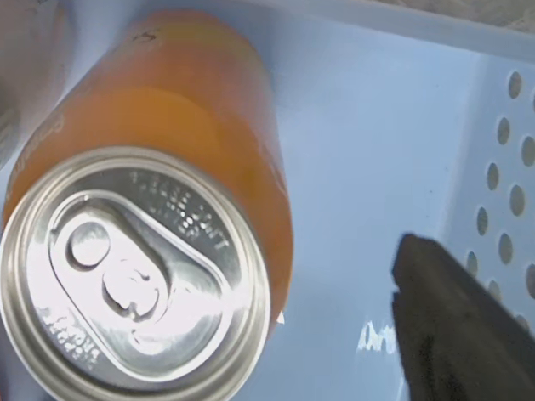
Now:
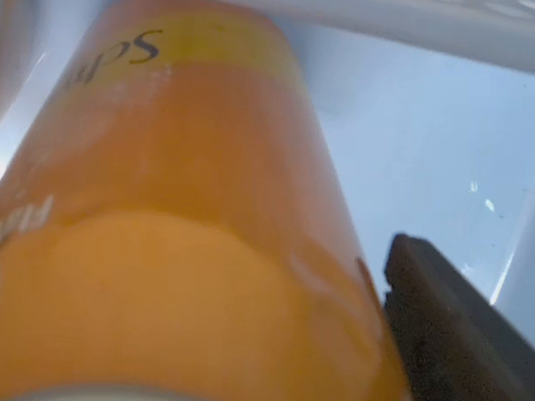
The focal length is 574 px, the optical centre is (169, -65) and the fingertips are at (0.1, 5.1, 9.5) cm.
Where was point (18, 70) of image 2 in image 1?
[63, 67]
